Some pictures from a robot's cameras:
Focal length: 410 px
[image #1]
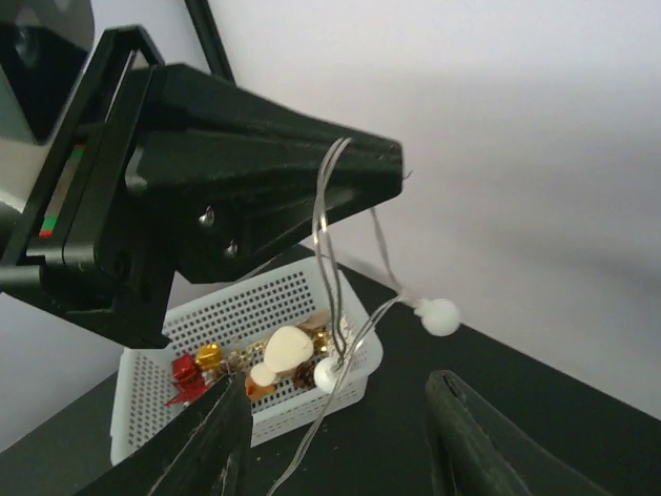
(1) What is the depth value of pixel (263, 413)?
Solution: About 47.8 centimeters from the camera.
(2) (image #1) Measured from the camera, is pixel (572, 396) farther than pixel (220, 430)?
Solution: yes
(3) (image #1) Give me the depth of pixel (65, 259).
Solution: It's 9.9 centimeters away.
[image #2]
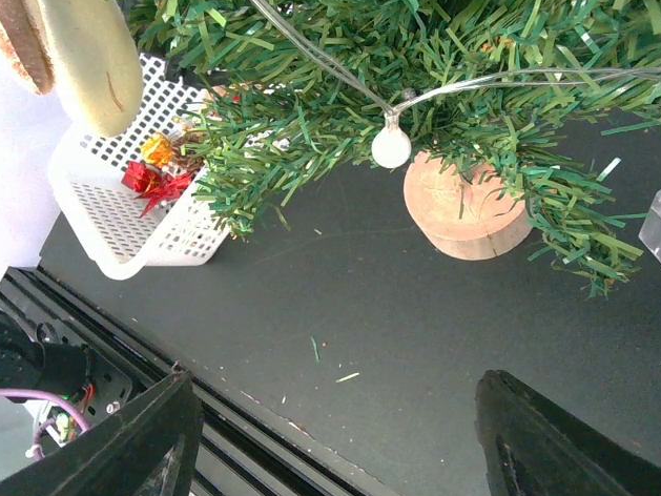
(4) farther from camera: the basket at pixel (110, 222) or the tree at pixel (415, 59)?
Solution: I think the basket.
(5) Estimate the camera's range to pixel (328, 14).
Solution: It's about 13.1 centimeters away.
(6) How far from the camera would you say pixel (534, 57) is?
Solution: Pixel (534, 57) sits about 12.0 centimeters away.
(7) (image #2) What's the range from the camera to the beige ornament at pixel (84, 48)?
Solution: Close to 11.3 centimeters.
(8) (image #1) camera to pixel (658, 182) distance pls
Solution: Somewhere near 33.9 centimeters.
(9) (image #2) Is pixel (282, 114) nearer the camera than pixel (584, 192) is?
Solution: no
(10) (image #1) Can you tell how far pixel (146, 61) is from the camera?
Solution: The camera is 14.8 centimeters from pixel (146, 61).
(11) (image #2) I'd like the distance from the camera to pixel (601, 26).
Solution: Around 10.0 centimeters.
